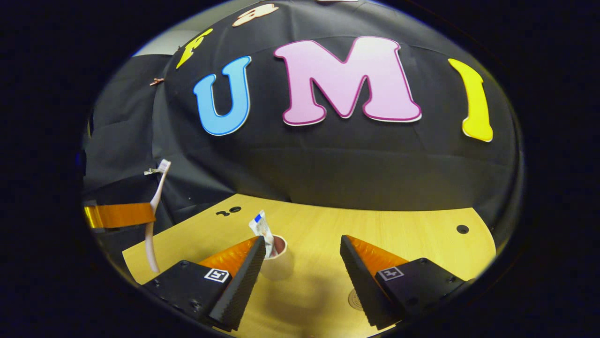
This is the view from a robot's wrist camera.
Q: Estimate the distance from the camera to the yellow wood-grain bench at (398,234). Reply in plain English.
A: Looks like 32.6cm.
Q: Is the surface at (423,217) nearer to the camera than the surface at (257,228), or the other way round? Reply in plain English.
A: That's the surface at (257,228).
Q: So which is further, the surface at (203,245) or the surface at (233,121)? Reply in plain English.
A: The surface at (233,121) is further away.
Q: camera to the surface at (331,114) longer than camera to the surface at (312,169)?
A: No
